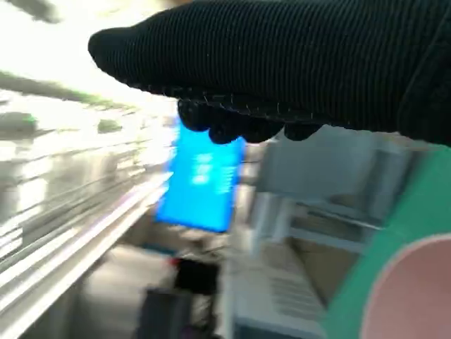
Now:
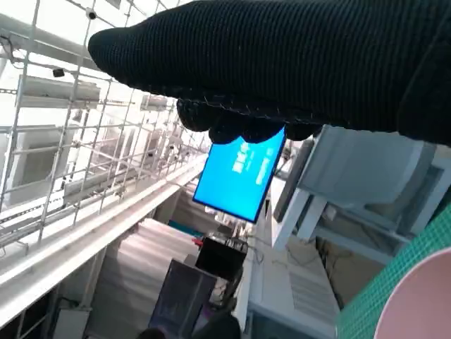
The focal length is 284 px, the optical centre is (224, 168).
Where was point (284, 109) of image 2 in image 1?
on the gripper
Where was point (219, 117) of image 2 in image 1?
on the gripper
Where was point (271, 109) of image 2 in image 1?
on the gripper
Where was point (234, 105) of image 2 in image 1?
on the gripper
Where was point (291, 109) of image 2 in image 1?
on the gripper
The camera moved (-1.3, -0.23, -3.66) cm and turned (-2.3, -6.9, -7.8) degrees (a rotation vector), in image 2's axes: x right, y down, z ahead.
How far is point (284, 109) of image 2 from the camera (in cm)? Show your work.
Same point in image 1: it moves with the camera, so can't triangulate
Depth by eye: about 6.6 cm
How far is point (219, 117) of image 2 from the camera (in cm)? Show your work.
Same point in image 1: it moves with the camera, so can't triangulate
Depth by eye: about 10.5 cm
